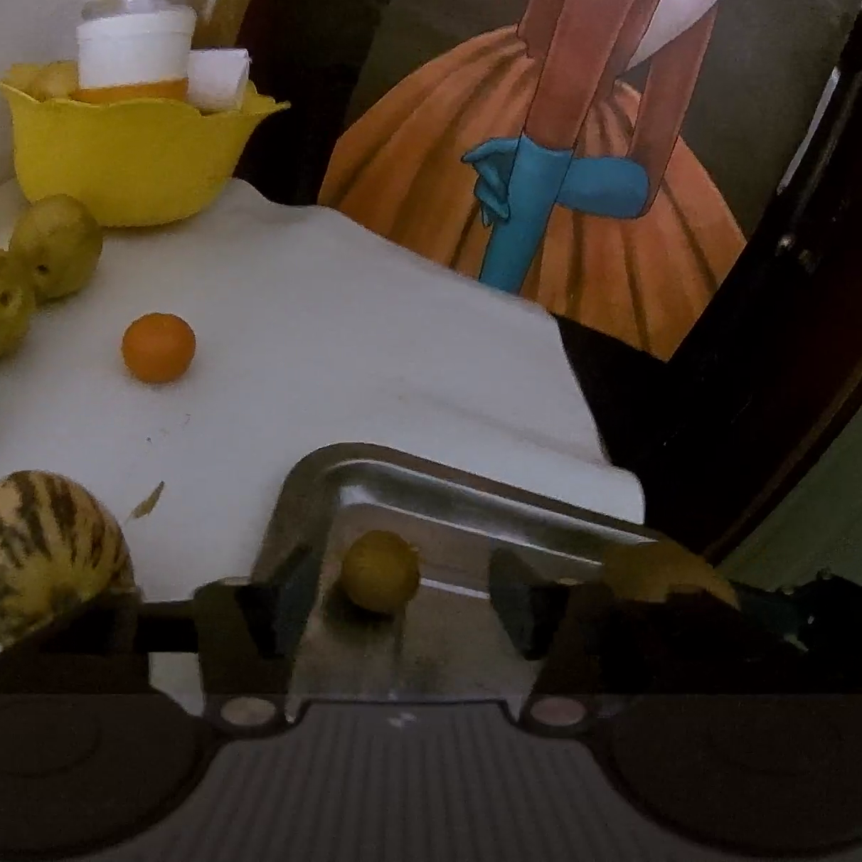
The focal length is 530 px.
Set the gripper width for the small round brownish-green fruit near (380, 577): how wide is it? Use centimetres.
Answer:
Best guess: 2.7 centimetres.
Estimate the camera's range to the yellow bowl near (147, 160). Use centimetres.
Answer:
Somewhere near 25.9 centimetres.
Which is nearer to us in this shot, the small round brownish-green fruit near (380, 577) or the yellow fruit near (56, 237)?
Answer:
Pretty sure it's the small round brownish-green fruit.
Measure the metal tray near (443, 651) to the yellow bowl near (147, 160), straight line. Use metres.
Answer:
roughly 0.304 metres
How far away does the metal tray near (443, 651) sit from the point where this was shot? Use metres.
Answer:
It's roughly 0.171 metres from the lens.
